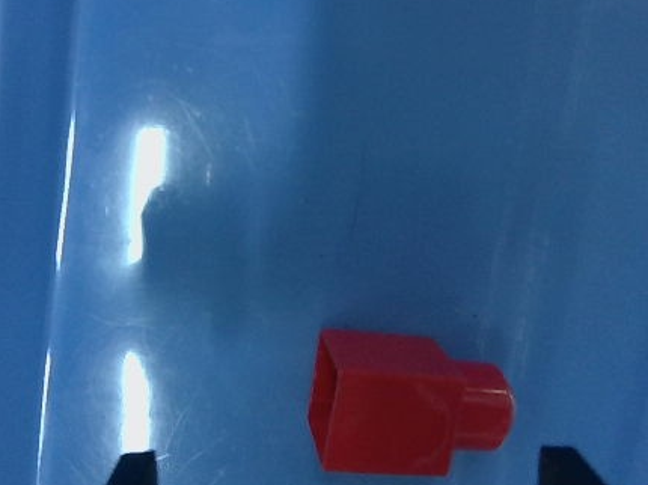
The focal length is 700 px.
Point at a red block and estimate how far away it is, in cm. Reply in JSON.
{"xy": [395, 405], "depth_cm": 20.9}
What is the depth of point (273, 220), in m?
0.230
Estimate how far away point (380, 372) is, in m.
0.208
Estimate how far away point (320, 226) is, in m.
0.231
